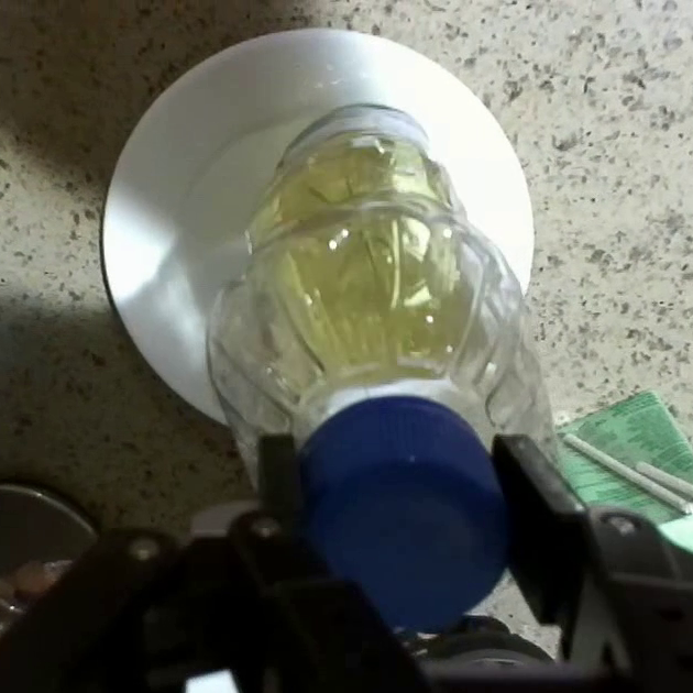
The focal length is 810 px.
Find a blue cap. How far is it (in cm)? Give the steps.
Position in the image: (402, 493)
Endpoints: (335, 416), (482, 599)
Apparent size = √((482 - 335)² + (599 - 416)²) = 235 px
Real size ≈ 4.5 cm
Distance = focal length · real size / apparent size = 810 · 4.5 / 235 = 15.5 cm
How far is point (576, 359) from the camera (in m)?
0.447
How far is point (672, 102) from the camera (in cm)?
38.4
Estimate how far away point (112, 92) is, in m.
0.417
